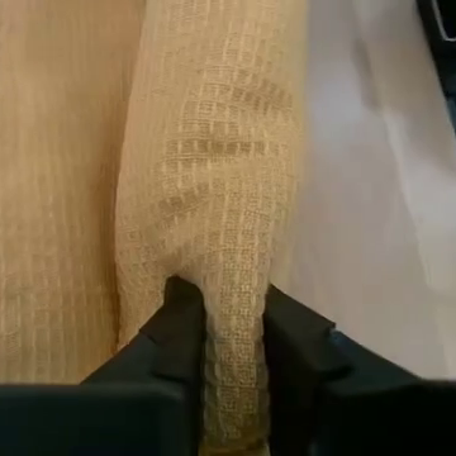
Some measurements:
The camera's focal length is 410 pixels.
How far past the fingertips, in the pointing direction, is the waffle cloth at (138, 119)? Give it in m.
0.022 meters
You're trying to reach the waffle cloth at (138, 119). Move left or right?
left
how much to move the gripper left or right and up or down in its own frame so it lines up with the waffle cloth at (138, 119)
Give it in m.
left 0.023 meters / up 0.046 meters
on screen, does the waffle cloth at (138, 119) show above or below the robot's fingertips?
above
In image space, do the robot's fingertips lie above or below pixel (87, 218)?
below
